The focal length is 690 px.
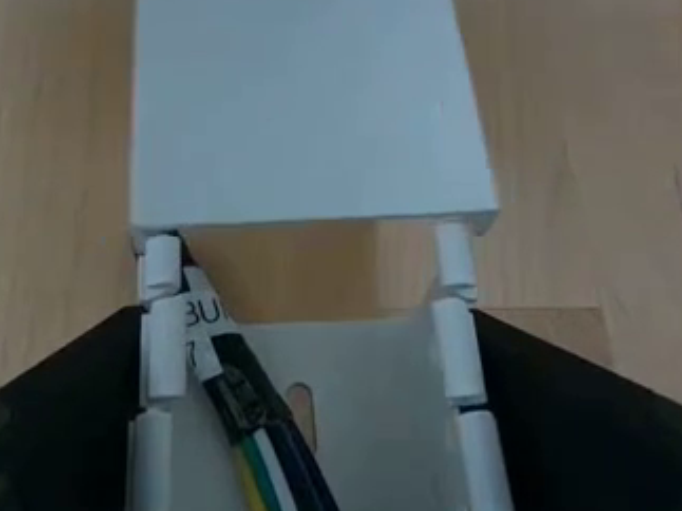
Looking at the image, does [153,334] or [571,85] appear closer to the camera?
[153,334]

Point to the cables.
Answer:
(273, 486)

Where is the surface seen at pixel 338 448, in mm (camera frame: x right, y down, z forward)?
(-1, 32, 117)

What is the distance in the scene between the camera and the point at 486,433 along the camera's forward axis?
0.093m

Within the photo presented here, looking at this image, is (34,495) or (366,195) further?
(366,195)

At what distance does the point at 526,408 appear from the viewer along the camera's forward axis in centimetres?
8.8

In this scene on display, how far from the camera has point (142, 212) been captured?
91 millimetres

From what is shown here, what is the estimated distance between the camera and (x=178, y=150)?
0.310 ft

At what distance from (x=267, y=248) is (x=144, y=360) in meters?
0.048

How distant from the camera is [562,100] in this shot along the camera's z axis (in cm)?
15.7

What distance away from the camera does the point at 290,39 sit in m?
0.103

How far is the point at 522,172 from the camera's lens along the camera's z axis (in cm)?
15.0

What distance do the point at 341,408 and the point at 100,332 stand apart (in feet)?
0.149

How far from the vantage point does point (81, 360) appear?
8.1cm

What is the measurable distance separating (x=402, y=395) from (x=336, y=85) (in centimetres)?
5.4

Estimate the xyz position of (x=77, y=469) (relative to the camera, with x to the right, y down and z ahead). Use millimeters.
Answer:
(-27, 22, 68)

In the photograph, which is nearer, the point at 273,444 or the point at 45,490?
the point at 45,490

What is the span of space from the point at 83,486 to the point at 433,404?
0.213ft
